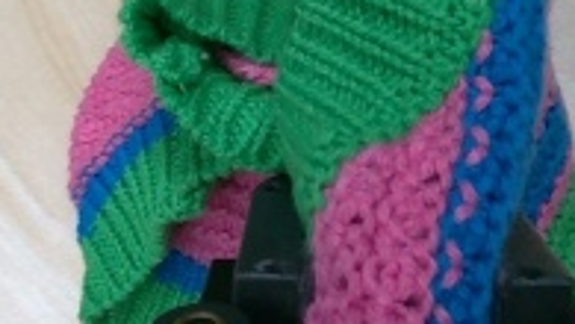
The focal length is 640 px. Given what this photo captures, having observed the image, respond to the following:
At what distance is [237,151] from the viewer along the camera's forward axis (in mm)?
99

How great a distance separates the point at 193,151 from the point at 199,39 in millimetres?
18

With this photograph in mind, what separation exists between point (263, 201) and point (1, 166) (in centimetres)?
12.5

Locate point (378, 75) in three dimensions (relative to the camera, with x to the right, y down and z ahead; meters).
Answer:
(0.012, -0.011, 0.080)

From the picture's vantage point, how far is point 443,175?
0.073m

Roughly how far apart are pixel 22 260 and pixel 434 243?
0.142 meters

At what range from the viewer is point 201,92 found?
10.3 centimetres

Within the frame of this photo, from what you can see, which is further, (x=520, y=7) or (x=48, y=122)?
(x=48, y=122)

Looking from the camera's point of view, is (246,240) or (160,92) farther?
(160,92)

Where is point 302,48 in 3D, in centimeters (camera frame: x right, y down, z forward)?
(0.2, -1.5, 8.8)

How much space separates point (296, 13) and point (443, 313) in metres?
0.045

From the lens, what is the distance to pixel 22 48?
19.8 centimetres

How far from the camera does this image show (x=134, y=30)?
0.343 feet

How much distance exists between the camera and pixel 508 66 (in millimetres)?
74

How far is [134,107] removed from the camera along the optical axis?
117mm

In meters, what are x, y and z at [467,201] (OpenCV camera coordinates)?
(0.020, 0.005, 0.071)

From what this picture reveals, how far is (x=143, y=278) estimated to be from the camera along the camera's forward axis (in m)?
0.117

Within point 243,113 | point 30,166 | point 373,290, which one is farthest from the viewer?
point 30,166

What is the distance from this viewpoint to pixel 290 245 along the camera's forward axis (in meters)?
0.081

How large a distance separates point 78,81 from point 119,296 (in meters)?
0.092

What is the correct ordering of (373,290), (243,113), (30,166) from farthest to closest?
(30,166), (243,113), (373,290)
